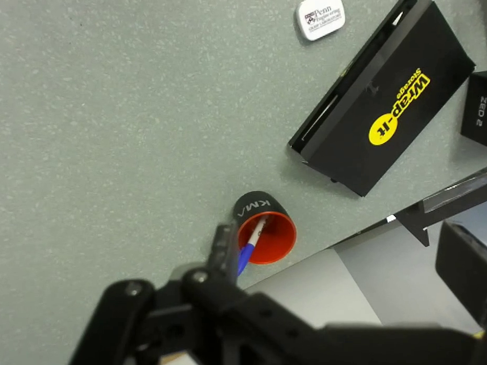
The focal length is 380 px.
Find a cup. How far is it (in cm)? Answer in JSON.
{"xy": [257, 204], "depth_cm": 54.8}
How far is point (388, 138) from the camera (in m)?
0.582
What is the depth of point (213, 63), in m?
0.509
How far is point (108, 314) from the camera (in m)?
0.098
